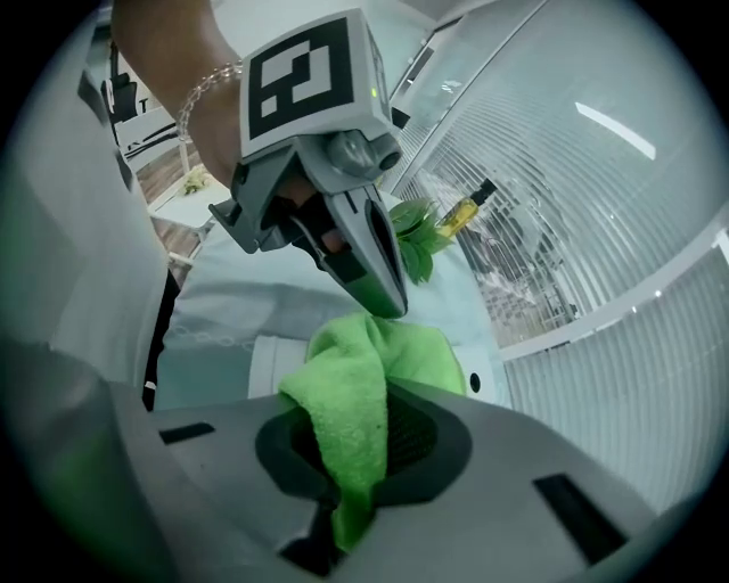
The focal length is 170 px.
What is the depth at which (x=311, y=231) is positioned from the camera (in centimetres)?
9.7

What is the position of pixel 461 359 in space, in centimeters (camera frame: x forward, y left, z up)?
(17.0, -10.5, -7.4)

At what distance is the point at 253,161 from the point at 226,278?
169 mm

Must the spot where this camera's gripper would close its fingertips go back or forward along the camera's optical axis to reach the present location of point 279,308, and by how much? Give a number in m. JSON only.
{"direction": "forward", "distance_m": 0.083}

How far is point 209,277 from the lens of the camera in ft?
0.54

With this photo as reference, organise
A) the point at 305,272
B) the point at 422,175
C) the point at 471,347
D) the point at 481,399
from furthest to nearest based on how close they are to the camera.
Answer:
1. the point at 422,175
2. the point at 305,272
3. the point at 471,347
4. the point at 481,399

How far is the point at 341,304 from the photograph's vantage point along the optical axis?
228 mm

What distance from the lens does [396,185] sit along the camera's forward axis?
1.01 metres

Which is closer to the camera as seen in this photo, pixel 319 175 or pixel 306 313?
pixel 319 175

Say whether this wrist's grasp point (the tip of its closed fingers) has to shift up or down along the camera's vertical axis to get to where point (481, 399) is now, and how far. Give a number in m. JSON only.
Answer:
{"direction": "down", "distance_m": 0.067}

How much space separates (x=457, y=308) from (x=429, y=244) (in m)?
0.16

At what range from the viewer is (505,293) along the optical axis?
26.85 inches

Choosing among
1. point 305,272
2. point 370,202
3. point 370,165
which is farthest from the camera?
point 305,272

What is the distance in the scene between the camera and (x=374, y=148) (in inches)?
3.62

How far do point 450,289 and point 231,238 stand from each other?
41.9cm

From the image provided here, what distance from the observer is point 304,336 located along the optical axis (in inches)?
7.37

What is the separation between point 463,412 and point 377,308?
8.8 cm

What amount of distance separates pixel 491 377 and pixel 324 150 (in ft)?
0.90

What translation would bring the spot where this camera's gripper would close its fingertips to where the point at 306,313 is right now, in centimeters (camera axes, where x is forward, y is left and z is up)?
(9.5, 6.6, 2.7)

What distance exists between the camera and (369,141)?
8.9 cm

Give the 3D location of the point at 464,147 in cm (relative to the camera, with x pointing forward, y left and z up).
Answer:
(57.7, -43.5, 65.1)

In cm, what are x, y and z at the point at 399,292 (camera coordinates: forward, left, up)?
(13.1, -2.5, 0.0)

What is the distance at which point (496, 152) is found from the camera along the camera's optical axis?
0.43 metres

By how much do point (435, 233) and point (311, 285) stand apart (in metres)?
0.22

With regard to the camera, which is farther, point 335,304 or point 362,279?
point 335,304

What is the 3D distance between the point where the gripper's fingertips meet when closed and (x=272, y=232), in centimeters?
11.4
